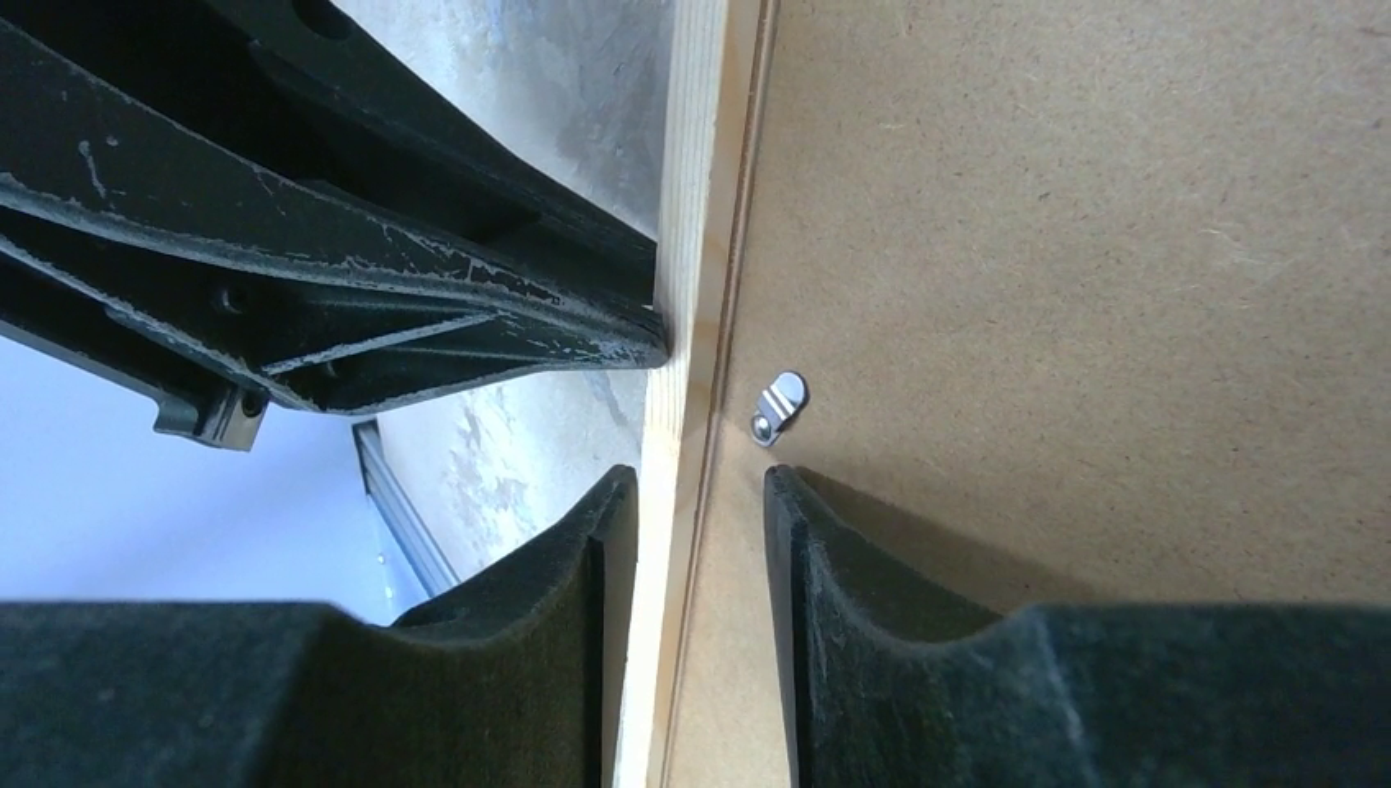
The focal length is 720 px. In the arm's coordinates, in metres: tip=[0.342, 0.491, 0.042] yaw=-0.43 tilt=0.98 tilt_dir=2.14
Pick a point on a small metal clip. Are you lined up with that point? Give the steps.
Small metal clip: at (784, 394)
Going straight down, the gripper lands at: (752, 458)
Error right in the picture ≈ 0.009 m
Error up in the picture ≈ 0.018 m
Picture right, in the arm's axes = (cos(yaw), sin(yaw)) = (cos(-0.43), sin(-0.43)) = (0.909, -0.417)
Picture up, in the arm's axes = (-sin(yaw), cos(yaw)) = (0.417, 0.909)
Move = error right × picture right + error up × picture up = 0.009 × (0.909, -0.417) + 0.018 × (0.417, 0.909) = (0.016, 0.013) m
Goal = tip + move = (0.342, 0.491) + (0.016, 0.013) = (0.358, 0.504) m
Distance to move = √(0.016² + 0.013²) = 0.021 m
Lined up (within 0.02 m)? 0.021 ≥ 0.02, so no
